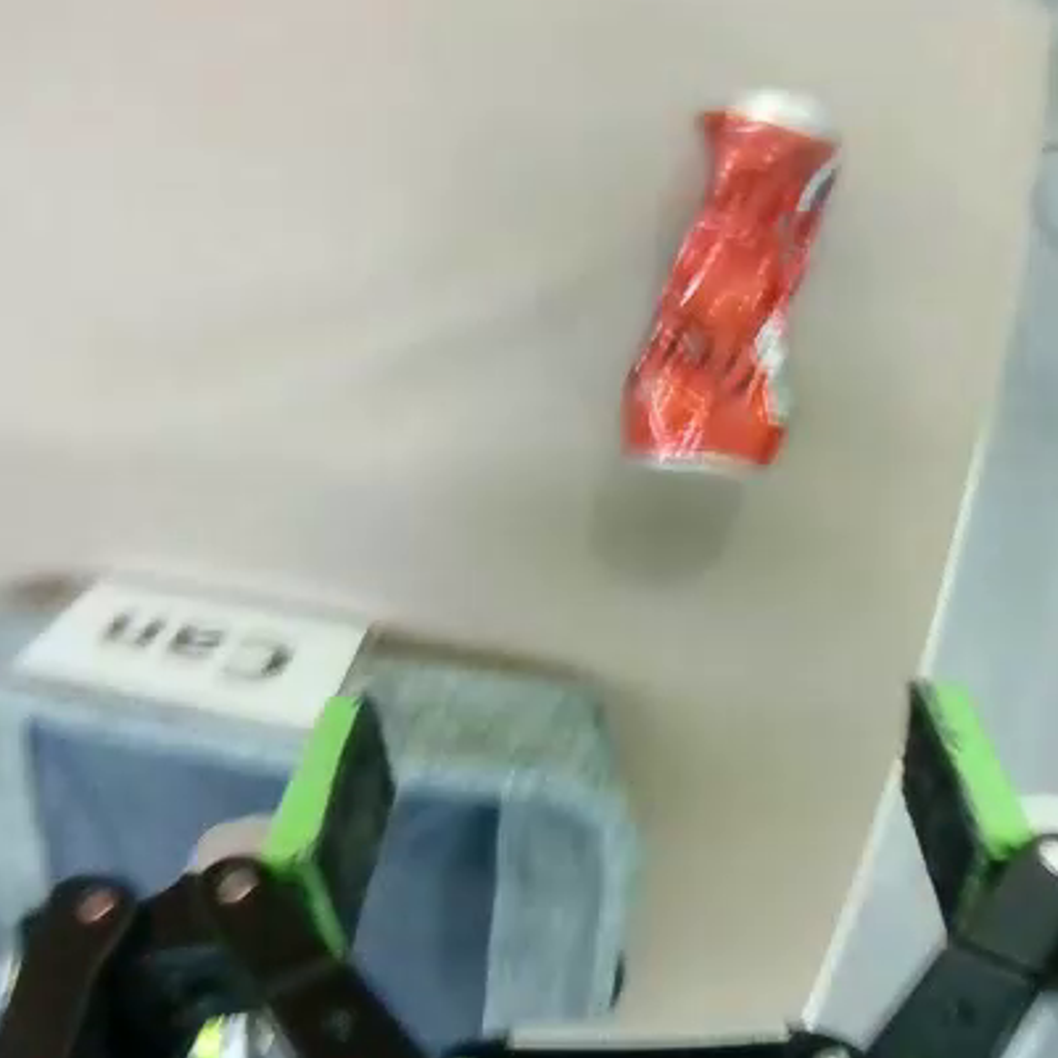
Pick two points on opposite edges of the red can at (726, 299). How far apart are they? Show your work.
Physical size ~ 12.5 cm
Opposite edges: (693, 469), (768, 91)
Size in pixels = sqrt((768 - 693)**2 + (469 - 91)**2) = 385 px
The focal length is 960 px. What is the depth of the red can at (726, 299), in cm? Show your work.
Distance from the camera = focal length * physical size / size in pixels = 960 * 12.5 / 385 = 31.2 cm
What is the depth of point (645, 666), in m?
0.356
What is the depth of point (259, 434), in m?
0.334
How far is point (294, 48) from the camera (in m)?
0.316
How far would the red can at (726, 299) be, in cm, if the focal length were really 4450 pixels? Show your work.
Distance from the camera = focal length * physical size / size in pixels = 4450 * 12.5 / 385 = 144.5 cm
